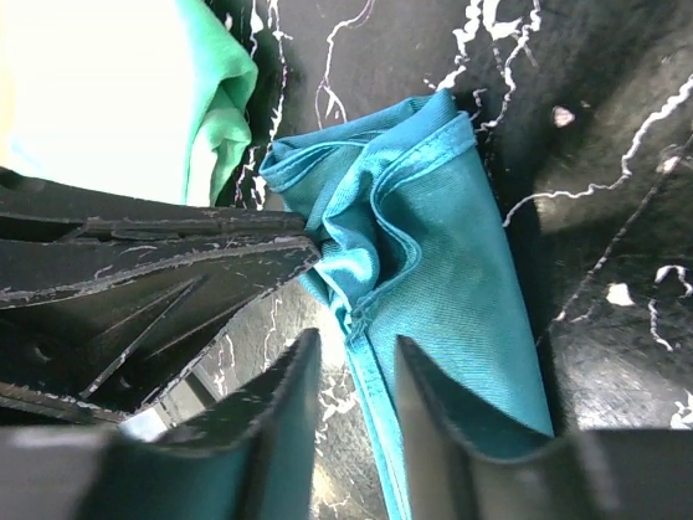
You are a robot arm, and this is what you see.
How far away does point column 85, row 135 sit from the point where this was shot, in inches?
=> Its depth is about 12.7 inches.
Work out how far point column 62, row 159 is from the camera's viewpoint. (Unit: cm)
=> That's 35.7 centimetres.
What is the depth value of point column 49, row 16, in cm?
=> Somewhere near 29.0 centimetres.
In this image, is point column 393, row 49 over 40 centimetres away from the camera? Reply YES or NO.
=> NO
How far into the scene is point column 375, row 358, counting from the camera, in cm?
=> Roughly 16.6 centimetres.
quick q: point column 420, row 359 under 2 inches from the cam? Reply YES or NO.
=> NO
